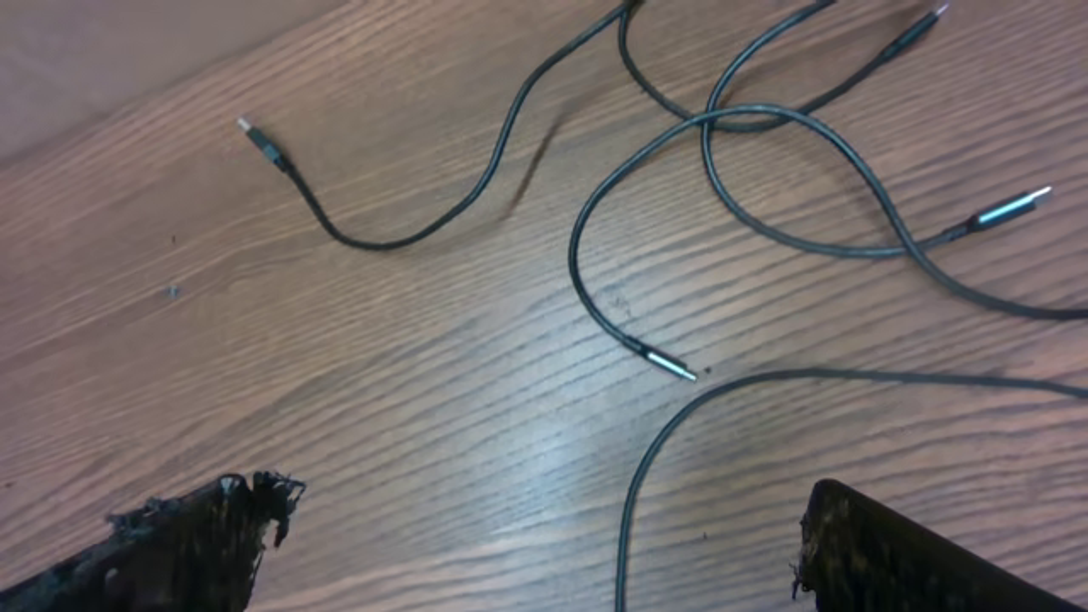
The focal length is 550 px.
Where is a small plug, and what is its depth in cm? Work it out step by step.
Position in the image: (1022, 204)
Edge pixels: (965, 229), (1050, 192)
Apparent size = sqrt((1050 - 965)**2 + (229 - 192)**2) = 93 px
Actual size ~ 4.4 cm
Distance = focal length * actual size / apparent size = 550 * 4.4 / 93 = 26.0 cm
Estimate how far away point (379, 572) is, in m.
0.314
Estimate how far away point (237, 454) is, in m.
0.346
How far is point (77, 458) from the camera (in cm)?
36.8
